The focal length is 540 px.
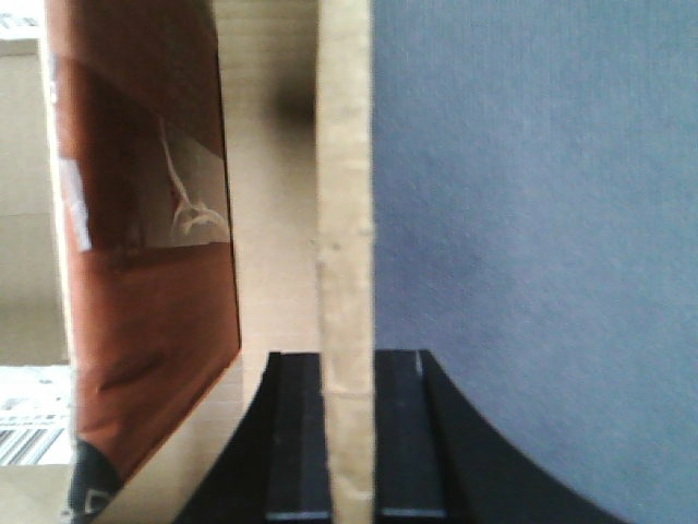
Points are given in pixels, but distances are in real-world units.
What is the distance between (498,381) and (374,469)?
23.1 centimetres

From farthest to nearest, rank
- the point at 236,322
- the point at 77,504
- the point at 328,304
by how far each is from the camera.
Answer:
the point at 236,322 > the point at 77,504 > the point at 328,304

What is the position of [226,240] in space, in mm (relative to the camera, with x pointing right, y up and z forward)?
(-55, 2, 242)

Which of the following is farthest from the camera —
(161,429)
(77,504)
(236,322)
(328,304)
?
(236,322)

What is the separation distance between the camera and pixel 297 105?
0.265m

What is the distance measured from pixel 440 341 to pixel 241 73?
170 mm

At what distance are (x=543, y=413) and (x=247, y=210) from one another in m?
0.191

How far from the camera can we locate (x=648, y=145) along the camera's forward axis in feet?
0.931

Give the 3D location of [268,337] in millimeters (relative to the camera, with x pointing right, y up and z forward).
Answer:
(-39, -46, 264)

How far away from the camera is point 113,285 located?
12.5cm

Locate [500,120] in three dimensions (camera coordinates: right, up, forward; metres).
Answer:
(0.079, 0.065, 0.284)

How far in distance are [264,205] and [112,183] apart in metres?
0.139

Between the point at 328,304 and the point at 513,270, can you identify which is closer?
the point at 328,304

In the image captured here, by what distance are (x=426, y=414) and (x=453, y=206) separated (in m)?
0.205

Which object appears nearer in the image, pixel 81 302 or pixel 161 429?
pixel 81 302

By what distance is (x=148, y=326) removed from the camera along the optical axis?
14.2 cm

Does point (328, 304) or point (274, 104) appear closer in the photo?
point (328, 304)

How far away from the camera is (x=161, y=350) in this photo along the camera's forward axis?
15.0 centimetres

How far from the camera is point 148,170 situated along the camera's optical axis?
14.7cm

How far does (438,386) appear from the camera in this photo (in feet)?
0.310

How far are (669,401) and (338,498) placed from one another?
0.931ft

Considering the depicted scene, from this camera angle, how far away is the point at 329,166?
72 millimetres

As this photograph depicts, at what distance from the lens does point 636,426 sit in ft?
0.959
